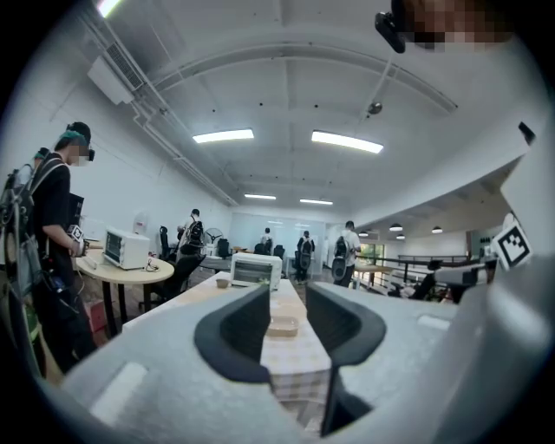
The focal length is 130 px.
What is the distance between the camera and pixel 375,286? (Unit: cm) 323.0 cm
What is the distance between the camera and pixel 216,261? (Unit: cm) 203.6 cm
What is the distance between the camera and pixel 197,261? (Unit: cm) 139.6 cm
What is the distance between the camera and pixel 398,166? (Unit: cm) 295.3 cm
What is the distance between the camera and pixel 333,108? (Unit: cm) 202.0 cm
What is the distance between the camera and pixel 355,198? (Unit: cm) 541.0 cm
